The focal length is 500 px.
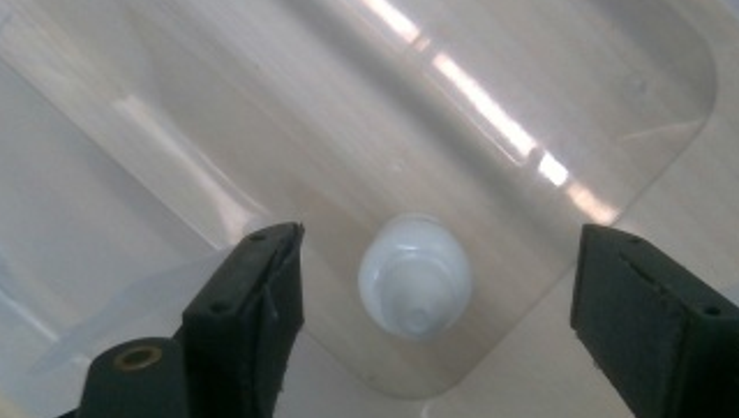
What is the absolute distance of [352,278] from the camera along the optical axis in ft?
0.617

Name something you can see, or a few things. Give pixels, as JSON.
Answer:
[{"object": "small white bottle", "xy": [416, 282]}]

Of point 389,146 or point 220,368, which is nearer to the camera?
point 220,368

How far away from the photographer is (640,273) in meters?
0.080

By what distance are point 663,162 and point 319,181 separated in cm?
12.5

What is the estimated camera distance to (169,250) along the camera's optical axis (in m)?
0.192

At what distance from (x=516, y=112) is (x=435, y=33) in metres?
0.040

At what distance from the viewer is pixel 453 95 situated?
7.08 inches

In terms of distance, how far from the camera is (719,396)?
6.7cm

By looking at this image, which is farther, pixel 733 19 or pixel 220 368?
pixel 733 19

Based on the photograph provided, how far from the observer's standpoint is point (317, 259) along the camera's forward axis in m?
0.188

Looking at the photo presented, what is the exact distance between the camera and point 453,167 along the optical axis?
0.182 meters

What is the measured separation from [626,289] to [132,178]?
172 millimetres

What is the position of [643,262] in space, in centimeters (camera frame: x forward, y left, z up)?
(8.3, -4.6, -0.9)

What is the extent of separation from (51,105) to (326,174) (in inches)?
4.13

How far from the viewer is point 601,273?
0.310 feet

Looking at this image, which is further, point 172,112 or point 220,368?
point 172,112

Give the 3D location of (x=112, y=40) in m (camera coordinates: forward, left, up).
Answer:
(0.187, 0.093, 0.061)
